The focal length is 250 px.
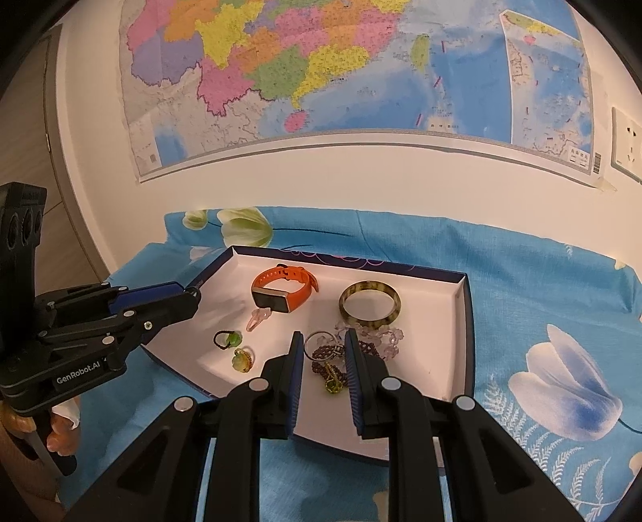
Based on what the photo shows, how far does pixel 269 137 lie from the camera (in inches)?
12.32

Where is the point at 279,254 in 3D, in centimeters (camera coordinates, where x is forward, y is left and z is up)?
(30.2, 5.4, 2.9)

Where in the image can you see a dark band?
(229, 339)

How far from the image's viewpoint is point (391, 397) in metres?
0.07

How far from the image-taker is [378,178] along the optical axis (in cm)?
29.5

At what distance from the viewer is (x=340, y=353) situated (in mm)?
196

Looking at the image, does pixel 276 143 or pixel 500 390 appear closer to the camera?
pixel 500 390

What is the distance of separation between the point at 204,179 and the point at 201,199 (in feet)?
0.16

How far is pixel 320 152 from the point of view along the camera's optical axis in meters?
0.30

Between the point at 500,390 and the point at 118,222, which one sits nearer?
the point at 500,390

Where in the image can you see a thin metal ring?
[307,349]

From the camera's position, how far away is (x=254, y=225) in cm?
39.4

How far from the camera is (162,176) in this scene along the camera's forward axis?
0.45 metres

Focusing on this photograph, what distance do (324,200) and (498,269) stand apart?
25.9cm

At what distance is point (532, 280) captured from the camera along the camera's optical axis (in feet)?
0.78

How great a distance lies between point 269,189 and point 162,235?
425 mm

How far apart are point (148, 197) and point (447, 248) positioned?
688mm

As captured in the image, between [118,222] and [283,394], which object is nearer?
[283,394]

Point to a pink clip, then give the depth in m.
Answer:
[257, 319], 0.245 m

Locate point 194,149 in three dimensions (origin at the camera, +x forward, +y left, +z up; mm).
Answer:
(372, 240, 240)
